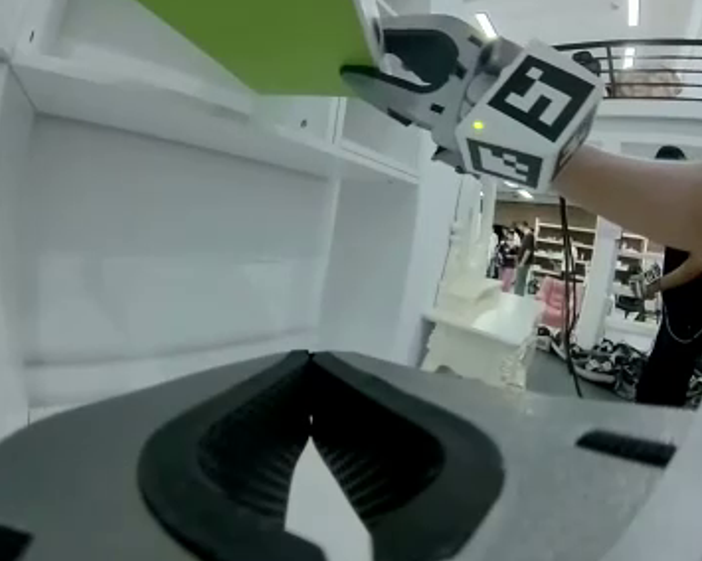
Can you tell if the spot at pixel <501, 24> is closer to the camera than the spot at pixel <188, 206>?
No.
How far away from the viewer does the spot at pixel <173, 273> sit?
Approx. 50.8 centimeters.
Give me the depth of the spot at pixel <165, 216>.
Approx. 46.5 centimeters.
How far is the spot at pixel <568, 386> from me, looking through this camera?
Approx. 246.9 centimeters.
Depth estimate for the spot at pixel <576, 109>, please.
Approx. 14.0 centimeters.
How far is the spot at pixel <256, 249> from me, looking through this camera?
Approx. 63.8 centimeters.
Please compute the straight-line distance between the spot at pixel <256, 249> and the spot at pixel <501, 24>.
Approx. 530.9 centimeters.
